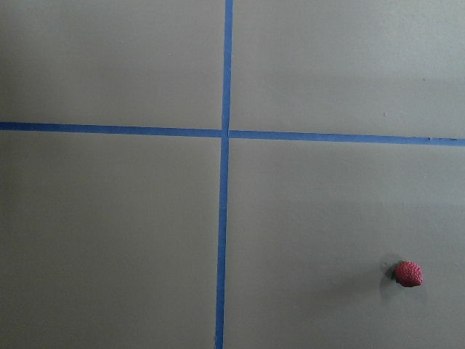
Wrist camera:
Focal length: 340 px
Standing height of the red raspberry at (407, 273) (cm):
3.4
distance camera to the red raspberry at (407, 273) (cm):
40.0
